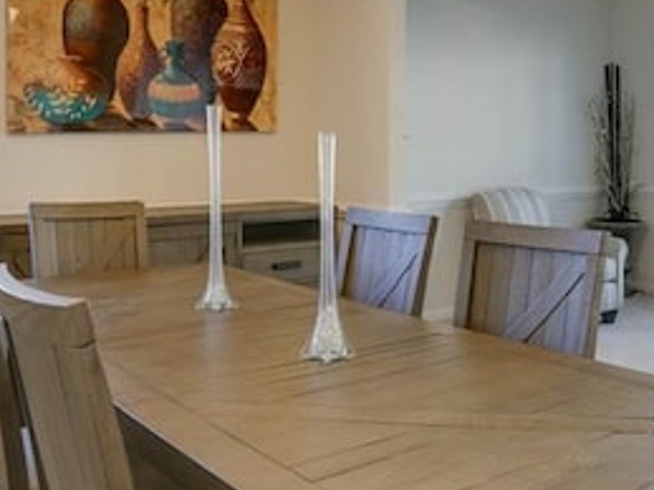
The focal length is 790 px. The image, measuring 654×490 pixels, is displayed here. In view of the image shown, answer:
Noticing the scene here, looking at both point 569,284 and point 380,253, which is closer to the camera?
point 569,284

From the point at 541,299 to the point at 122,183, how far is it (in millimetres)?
2713

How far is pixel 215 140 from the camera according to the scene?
2.50 m

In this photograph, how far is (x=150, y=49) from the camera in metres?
4.14

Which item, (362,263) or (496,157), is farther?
(496,157)

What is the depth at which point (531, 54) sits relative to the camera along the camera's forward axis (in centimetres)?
591

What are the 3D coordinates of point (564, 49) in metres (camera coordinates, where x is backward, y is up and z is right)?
(-6.12, 1.59, 1.93)

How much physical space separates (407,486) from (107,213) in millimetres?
2200

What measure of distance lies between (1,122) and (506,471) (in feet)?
10.9

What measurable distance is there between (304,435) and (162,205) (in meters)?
3.07

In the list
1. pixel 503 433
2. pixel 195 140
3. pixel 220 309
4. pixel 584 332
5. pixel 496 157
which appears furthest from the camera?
pixel 496 157

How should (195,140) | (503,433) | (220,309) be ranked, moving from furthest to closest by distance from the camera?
(195,140) → (220,309) → (503,433)

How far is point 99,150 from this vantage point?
13.5 ft

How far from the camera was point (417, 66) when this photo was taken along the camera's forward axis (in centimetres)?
527

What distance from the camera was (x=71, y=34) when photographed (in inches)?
155

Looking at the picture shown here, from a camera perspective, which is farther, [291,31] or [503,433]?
[291,31]

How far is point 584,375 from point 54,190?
10.0ft

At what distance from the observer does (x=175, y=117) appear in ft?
14.0

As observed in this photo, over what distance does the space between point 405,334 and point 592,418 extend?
673 mm

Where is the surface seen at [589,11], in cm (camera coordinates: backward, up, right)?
(-627, 195, 220)

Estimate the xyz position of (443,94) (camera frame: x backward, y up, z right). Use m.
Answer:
(-5.42, 1.07, 0.83)

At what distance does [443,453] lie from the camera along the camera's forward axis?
1336 millimetres

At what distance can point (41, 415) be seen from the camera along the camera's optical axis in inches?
53.6
